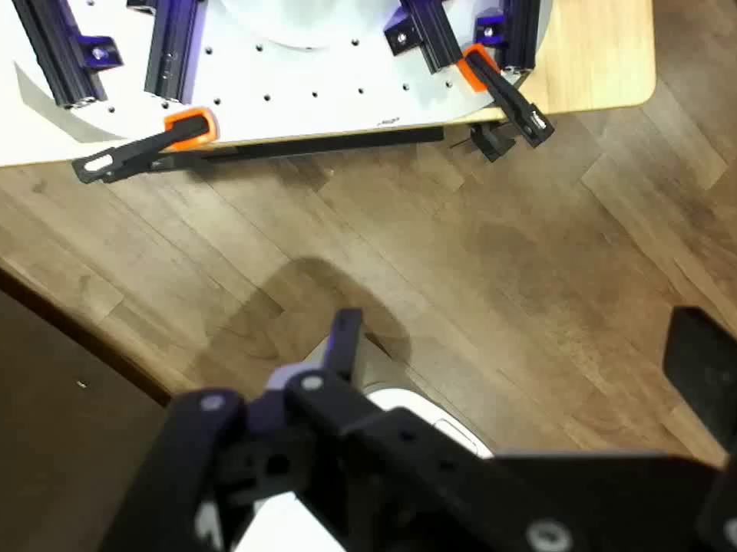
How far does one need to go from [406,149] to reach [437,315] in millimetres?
432

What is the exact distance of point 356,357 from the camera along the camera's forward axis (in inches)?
5.23

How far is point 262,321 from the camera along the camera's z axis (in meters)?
1.39

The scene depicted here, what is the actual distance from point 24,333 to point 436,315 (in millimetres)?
887

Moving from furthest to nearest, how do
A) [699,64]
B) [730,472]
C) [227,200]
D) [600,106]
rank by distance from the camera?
[699,64], [227,200], [600,106], [730,472]

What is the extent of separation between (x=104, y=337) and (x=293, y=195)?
0.54m

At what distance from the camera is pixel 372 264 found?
1.42 metres

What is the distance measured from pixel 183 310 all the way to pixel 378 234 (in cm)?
49.6

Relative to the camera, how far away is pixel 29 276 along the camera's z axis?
1296mm

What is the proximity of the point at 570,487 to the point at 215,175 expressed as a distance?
133.3cm

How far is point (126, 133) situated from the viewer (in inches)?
17.99

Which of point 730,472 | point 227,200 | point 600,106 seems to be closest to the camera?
point 730,472

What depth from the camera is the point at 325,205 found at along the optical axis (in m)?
1.38

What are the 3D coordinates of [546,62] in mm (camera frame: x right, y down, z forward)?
(171, -205, 528)

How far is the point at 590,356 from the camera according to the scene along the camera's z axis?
1529 millimetres

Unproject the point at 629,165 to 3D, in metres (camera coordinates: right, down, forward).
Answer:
(0.710, -0.300, 1.480)

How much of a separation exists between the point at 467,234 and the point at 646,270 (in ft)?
1.75

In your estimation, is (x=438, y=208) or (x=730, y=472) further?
(x=438, y=208)

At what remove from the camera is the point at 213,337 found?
137.5 cm

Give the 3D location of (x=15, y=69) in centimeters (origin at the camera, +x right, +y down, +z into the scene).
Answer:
(-26.9, -15.9, 45.5)

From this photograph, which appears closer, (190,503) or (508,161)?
(190,503)

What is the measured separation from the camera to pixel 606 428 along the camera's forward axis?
1564mm
